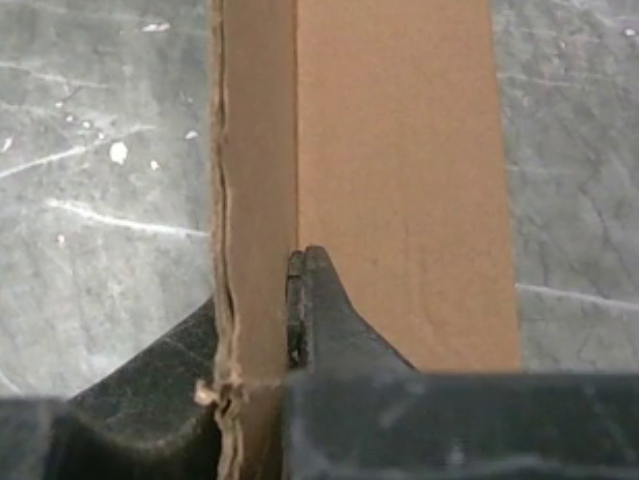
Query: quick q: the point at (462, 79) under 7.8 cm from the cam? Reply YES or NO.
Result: NO.
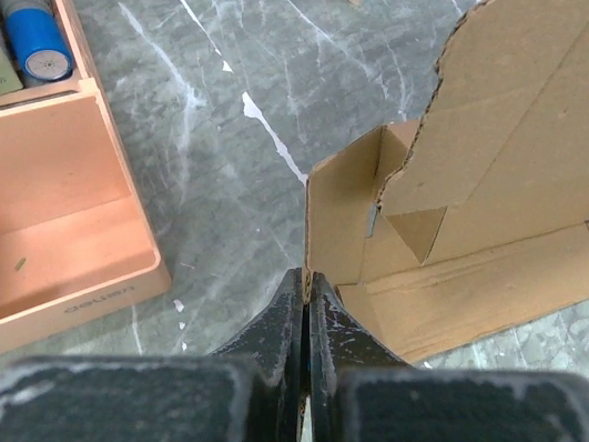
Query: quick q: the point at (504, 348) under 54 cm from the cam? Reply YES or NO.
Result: YES.
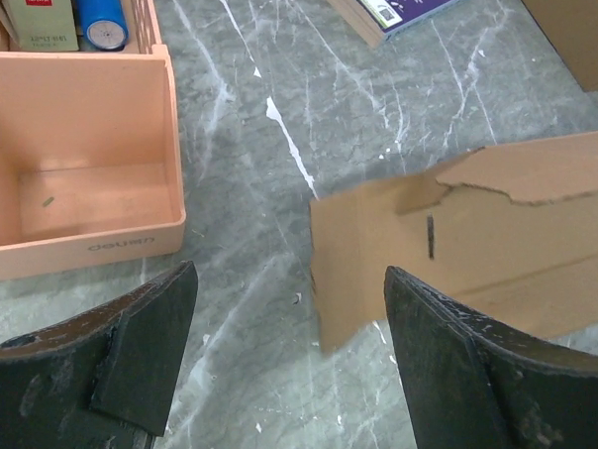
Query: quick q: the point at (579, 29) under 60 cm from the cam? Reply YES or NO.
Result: YES.
